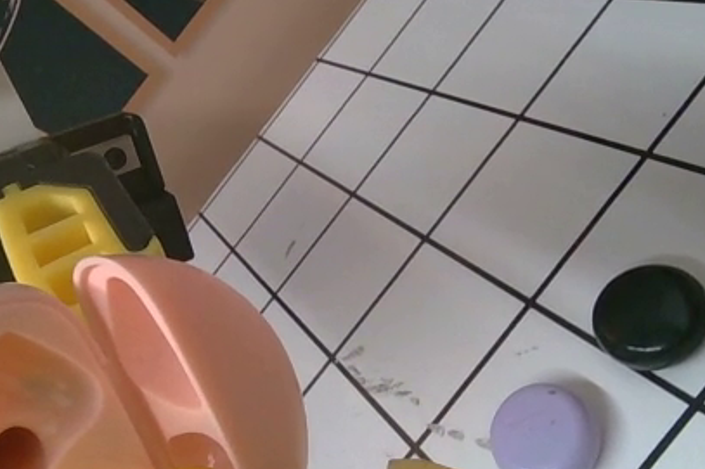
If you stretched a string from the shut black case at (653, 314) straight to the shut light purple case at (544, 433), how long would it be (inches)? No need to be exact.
3 inches
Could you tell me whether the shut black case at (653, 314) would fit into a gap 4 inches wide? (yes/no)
yes
